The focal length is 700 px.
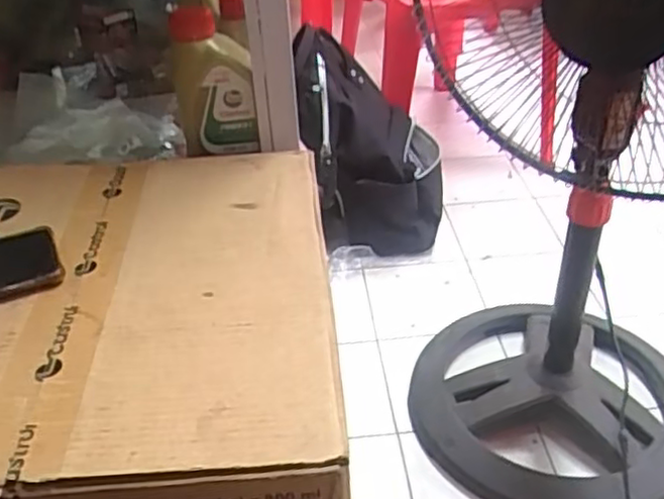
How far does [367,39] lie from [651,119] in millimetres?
2047

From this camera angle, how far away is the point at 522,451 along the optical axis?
97.2 centimetres

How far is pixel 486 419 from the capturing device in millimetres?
1009

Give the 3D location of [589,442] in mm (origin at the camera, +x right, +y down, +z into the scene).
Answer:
(349, 262, 948)

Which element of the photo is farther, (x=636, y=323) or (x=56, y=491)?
(x=636, y=323)

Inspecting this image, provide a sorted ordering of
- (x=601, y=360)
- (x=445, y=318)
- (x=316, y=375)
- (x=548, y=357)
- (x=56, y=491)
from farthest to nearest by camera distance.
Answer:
1. (x=445, y=318)
2. (x=601, y=360)
3. (x=548, y=357)
4. (x=316, y=375)
5. (x=56, y=491)

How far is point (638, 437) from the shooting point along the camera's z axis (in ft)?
3.168

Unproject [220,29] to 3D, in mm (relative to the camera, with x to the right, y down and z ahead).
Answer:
(-121, -237, 757)

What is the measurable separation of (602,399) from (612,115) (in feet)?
1.353

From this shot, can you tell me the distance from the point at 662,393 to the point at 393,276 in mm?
513

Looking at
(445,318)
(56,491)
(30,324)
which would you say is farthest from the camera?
(445,318)

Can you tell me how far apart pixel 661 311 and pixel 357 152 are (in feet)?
2.048

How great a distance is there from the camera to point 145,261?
0.592 metres

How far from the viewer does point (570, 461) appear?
3.081 feet

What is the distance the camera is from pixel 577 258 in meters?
0.914

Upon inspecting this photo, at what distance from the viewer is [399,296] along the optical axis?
1303mm

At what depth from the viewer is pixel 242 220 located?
2.090 feet

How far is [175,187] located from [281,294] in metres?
0.220

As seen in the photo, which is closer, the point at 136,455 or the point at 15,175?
the point at 136,455

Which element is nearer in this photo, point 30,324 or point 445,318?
point 30,324

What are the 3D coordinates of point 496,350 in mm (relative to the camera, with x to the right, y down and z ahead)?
(277, 169, 1178)

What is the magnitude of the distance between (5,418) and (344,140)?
2.861ft

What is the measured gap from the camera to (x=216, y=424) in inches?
17.31
